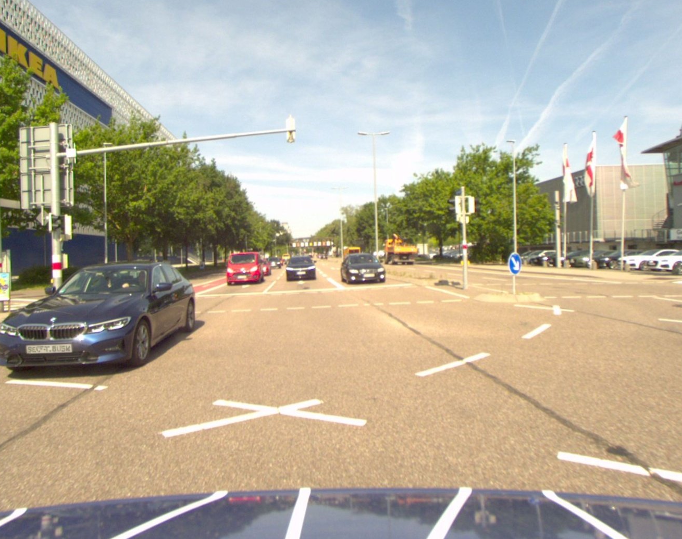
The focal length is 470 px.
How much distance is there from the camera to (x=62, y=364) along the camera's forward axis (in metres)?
5.59

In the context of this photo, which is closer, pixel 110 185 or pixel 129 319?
pixel 129 319

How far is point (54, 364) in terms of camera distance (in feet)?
18.4

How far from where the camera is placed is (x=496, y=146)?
5296cm

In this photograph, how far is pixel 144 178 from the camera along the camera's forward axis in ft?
115

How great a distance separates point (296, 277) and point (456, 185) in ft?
87.3

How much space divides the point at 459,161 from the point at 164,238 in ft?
118

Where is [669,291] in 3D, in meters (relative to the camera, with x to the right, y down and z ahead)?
(10.97, 0.71, 16.98)

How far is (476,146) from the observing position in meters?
50.2

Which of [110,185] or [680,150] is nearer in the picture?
[110,185]

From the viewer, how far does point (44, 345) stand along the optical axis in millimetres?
5598

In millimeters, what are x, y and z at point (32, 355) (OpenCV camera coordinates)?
(-3775, 1052, 5538)

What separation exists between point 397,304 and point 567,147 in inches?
1031

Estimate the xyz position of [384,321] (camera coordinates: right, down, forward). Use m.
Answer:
(0.93, 1.15, 10.85)

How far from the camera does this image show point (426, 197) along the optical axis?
51151mm

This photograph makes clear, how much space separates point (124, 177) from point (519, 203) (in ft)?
110

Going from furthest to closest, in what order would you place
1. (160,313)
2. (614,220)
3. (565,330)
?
(614,220), (565,330), (160,313)

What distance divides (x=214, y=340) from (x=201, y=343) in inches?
12.1

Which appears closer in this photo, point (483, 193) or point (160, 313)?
point (160, 313)

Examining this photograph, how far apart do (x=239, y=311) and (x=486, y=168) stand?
4258 cm

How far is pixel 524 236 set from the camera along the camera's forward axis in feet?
135

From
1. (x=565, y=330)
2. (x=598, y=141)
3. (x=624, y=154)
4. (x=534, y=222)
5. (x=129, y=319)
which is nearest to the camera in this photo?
(x=129, y=319)

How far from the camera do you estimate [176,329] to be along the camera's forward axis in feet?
29.2
